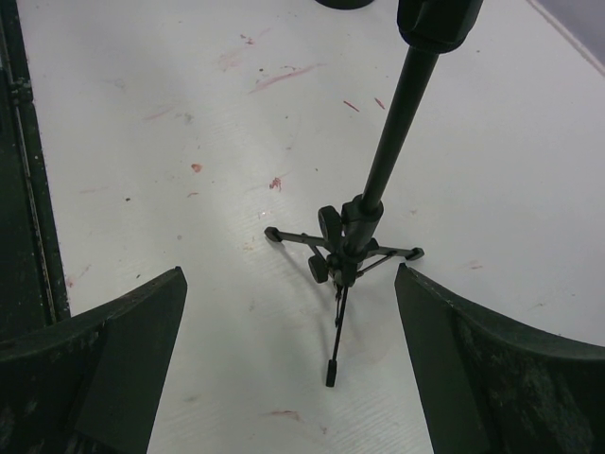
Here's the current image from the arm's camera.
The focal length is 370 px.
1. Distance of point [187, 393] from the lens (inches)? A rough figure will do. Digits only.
13
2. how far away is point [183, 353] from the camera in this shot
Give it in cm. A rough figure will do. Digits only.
34
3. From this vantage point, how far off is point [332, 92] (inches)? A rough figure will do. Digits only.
19
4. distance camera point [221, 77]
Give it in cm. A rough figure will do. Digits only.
48
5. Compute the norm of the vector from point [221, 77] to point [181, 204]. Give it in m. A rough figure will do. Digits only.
0.19
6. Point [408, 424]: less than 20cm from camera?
No.
